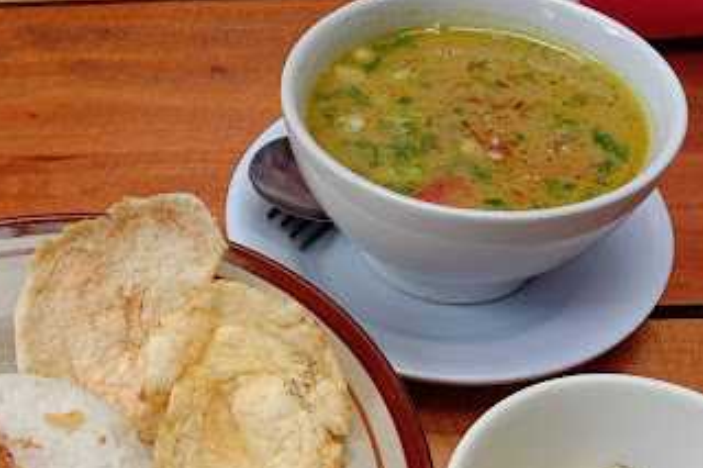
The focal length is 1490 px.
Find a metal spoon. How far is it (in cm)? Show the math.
Position in the image: (284, 181)
Opposite edges: (258, 150), (315, 220)
Size in pixels = sqrt((315 - 258)^2 + (220 - 150)^2) = 90 px
Real size ≈ 3.4 cm
Distance from the camera = focal length * real size / size in pixels = 1490 * 3.4 / 90 = 56.3 cm
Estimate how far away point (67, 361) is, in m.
0.512
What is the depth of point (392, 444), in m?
0.468
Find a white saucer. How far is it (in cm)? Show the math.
Position in the image: (486, 328)
Opposite edges: (227, 231), (644, 315)
Size in pixels = sqrt((644 - 227)^2 + (315 - 231)^2) = 425 px
Real size ≈ 15.1 cm
Distance from the camera = focal length * real size / size in pixels = 1490 * 15.1 / 425 = 52.9 cm
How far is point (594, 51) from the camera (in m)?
0.542
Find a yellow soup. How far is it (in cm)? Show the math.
Position in the image: (480, 119)
Opposite edges: (308, 102), (646, 137)
Size in pixels = sqrt((646 - 308)^2 + (137 - 102)^2) = 340 px
Real size ≈ 12.2 cm
Distance from the camera = focal length * real size / size in pixels = 1490 * 12.2 / 340 = 53.5 cm
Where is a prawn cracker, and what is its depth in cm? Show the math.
Position in the image: (113, 293)
Opposite edges: (49, 376), (192, 196)
Size in pixels = sqrt((192 - 49)^2 + (376 - 196)^2) = 230 px
Real size ≈ 7.8 cm
Distance from the camera = focal length * real size / size in pixels = 1490 * 7.8 / 230 = 50.5 cm
